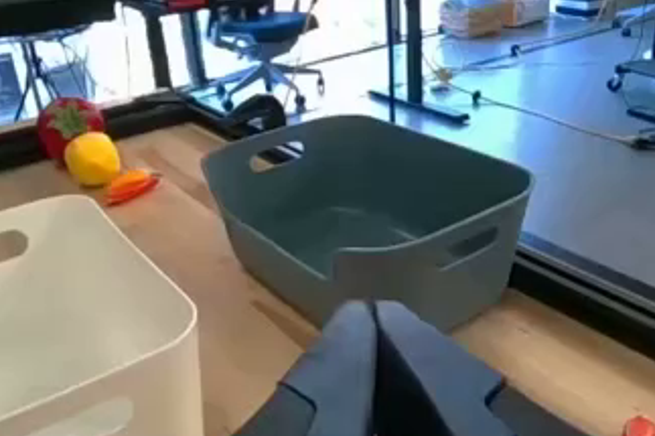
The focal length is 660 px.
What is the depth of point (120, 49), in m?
3.401
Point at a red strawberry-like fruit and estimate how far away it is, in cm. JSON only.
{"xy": [69, 116], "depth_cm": 67.7}
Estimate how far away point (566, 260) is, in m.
0.422
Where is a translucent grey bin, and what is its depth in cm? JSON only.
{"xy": [380, 218], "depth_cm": 50.0}
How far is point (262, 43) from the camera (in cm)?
377.3
